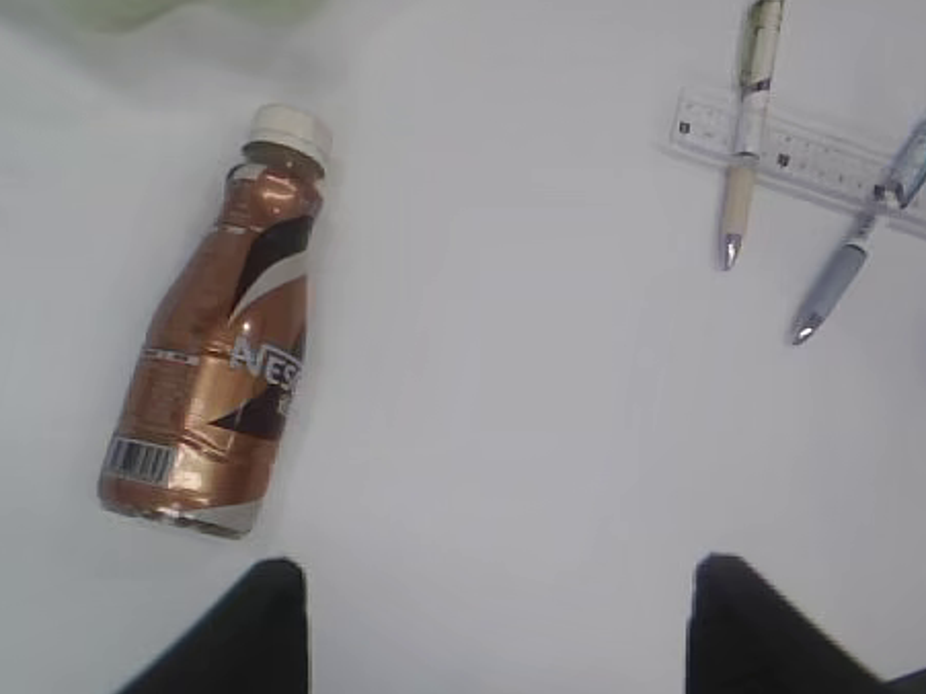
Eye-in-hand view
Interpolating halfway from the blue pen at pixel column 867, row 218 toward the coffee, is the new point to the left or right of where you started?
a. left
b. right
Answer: a
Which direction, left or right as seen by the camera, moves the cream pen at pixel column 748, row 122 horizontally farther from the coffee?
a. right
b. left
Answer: a
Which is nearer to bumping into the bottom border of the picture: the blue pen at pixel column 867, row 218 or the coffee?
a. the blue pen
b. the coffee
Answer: b
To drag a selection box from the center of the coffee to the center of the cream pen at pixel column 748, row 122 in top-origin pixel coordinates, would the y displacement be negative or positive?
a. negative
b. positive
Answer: a
